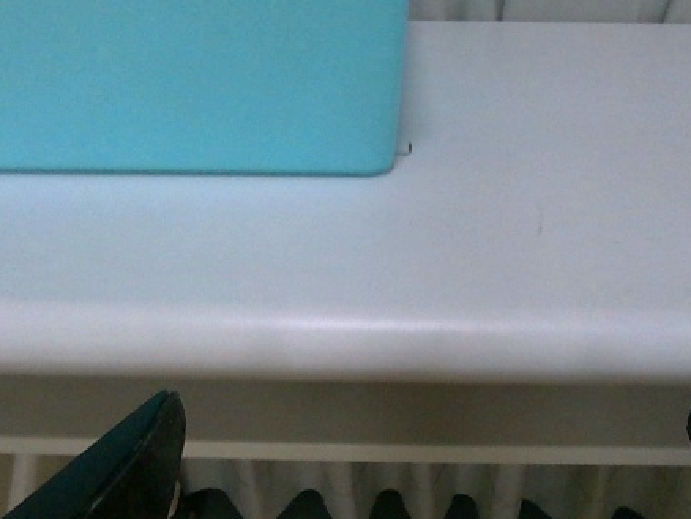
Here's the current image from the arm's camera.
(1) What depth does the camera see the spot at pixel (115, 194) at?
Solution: Roughly 0.306 metres from the viewpoint.
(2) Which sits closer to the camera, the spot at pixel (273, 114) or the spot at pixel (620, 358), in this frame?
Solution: The closer one is the spot at pixel (620, 358).
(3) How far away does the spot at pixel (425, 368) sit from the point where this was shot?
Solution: Approximately 0.230 metres.
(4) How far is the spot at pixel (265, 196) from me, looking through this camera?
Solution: Around 0.303 metres.
